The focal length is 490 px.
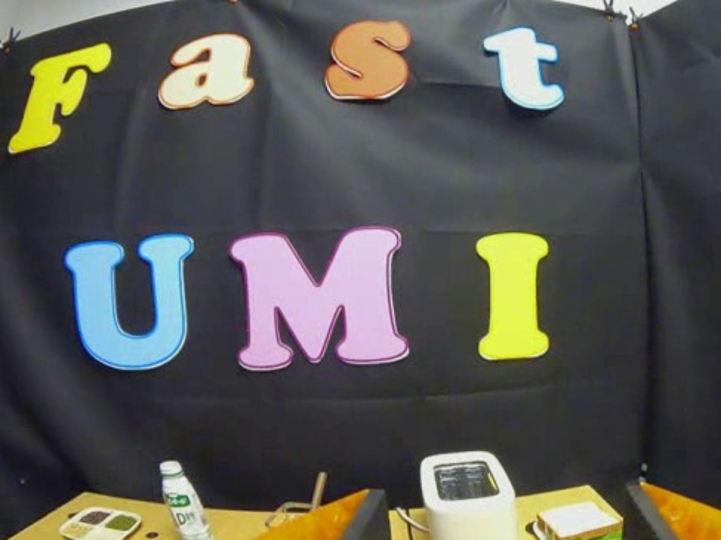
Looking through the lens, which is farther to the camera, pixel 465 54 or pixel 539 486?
pixel 465 54

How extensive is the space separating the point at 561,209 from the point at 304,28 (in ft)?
2.894

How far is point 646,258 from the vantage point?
109.4 centimetres

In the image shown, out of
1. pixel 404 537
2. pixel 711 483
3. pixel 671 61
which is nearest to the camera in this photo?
pixel 404 537

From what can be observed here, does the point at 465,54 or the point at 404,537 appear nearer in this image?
the point at 404,537

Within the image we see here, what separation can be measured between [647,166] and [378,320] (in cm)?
89.9

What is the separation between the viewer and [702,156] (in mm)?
939

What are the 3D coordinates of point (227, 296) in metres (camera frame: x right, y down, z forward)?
(-0.302, 0.064, 1.036)

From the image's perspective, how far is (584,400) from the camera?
3.405 ft

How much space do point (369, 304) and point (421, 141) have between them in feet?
1.490

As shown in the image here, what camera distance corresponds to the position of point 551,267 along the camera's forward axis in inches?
42.33

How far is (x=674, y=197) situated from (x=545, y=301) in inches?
19.27

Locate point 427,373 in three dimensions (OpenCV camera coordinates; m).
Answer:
(0.142, 0.262, 1.032)

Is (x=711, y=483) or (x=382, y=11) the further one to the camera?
(x=382, y=11)

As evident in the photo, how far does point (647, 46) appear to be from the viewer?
1134mm

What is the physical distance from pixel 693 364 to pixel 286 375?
99.6 centimetres

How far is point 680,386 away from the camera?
974 mm

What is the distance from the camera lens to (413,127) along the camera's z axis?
1.108 metres

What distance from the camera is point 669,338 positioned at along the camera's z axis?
1011mm

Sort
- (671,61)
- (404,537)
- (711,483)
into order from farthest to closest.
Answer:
(671,61), (711,483), (404,537)

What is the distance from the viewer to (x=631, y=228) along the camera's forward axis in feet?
3.614

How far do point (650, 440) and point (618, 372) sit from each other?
0.858 ft

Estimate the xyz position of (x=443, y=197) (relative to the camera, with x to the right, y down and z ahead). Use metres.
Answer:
(0.189, -0.192, 1.086)
